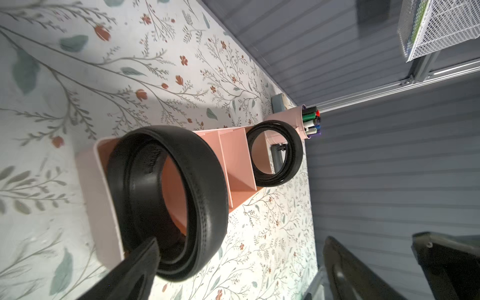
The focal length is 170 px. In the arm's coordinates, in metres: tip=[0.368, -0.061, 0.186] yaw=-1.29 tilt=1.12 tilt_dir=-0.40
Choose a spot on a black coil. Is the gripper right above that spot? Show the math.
Black coil: at (202, 195)
Where the gripper would land: (204, 239)
Error right in the picture ≈ -0.007 m
Error up in the picture ≈ 0.026 m
Picture right, in the arm's axes = (cos(yaw), sin(yaw)) = (cos(-1.29), sin(-1.29)) = (0.277, -0.961)
Picture up, in the arm's axes = (-sin(yaw), cos(yaw)) = (0.961, 0.277)
Move = error right × picture right + error up × picture up = -0.007 × (0.277, -0.961) + 0.026 × (0.961, 0.277) = (0.023, 0.014) m
Goal = tip + move = (0.368, -0.061) + (0.023, 0.014) = (0.391, -0.047) m
Distance to move = √(0.023² + 0.014²) = 0.027 m
Lined up (within 0.02 m)? 0.027 ≥ 0.02, so no
